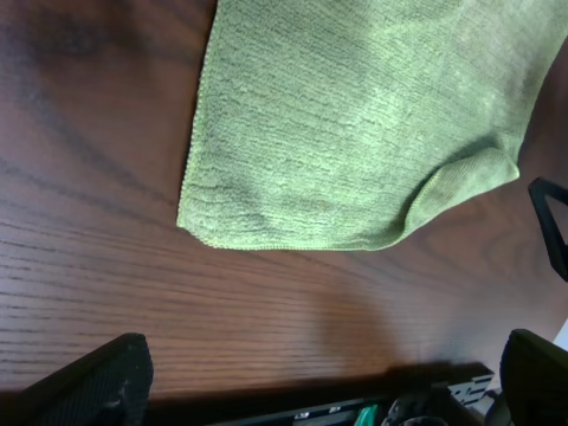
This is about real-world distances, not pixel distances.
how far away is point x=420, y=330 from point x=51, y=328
My estimate is 346 millimetres.
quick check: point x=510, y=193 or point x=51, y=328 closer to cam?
Point x=51, y=328 is nearer.
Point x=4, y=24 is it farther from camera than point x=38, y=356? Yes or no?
no
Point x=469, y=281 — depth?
About 429 millimetres.
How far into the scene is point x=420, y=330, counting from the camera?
I'd estimate 408 millimetres.
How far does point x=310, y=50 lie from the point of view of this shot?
Depth: 204 millimetres.
